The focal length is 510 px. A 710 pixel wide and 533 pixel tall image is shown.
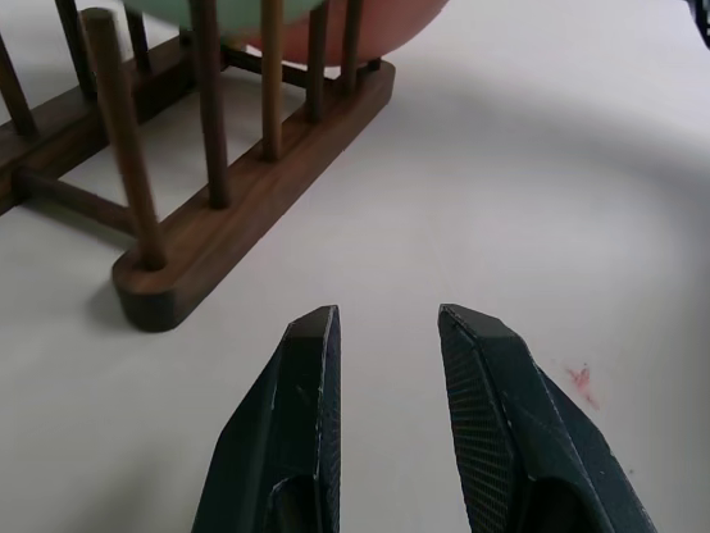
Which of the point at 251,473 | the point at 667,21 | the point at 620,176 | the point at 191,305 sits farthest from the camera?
the point at 667,21

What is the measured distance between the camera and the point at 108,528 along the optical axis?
121 mm

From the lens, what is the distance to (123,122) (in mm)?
134

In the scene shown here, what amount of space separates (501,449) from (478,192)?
20.0 cm

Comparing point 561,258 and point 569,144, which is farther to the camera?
point 569,144

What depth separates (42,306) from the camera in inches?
6.67

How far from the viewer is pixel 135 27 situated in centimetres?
25.4

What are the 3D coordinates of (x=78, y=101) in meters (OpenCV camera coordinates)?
(-0.129, -0.077, 0.232)

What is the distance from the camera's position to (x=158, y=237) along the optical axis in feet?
0.530

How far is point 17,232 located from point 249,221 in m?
0.091

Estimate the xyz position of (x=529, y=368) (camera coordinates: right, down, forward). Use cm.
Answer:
(2.5, 1.5, 7.3)

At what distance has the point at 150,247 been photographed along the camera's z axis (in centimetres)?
16.2

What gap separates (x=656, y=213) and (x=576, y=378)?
0.422ft

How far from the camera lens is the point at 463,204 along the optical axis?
0.795 ft

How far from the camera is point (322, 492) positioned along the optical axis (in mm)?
60

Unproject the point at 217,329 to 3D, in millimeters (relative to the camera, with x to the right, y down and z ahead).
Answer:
(-48, 22, 174)

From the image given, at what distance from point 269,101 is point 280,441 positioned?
17.0 cm

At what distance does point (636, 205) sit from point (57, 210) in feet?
0.891

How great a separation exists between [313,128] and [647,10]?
454 mm

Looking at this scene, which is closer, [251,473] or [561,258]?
[251,473]

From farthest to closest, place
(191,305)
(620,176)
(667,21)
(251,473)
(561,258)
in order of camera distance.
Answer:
1. (667,21)
2. (620,176)
3. (561,258)
4. (191,305)
5. (251,473)

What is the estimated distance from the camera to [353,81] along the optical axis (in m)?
0.269

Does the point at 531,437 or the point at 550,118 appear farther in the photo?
the point at 550,118
